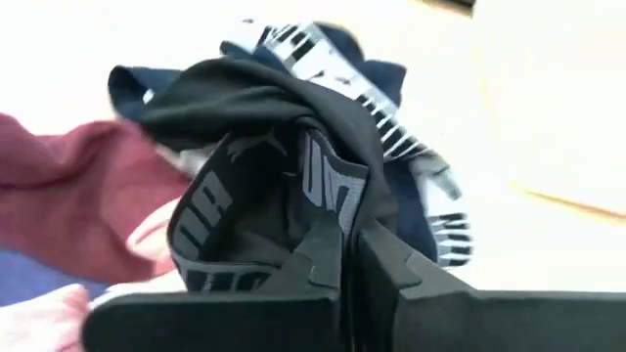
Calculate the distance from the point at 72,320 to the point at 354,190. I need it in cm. around 10.3 cm
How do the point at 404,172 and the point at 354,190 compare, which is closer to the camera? the point at 354,190
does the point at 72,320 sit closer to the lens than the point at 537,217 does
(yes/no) yes
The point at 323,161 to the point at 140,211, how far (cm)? around 9.8 cm
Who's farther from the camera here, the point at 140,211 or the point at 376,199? the point at 140,211
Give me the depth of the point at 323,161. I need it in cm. around 11.4 cm
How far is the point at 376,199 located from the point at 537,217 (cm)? around 27.4 cm
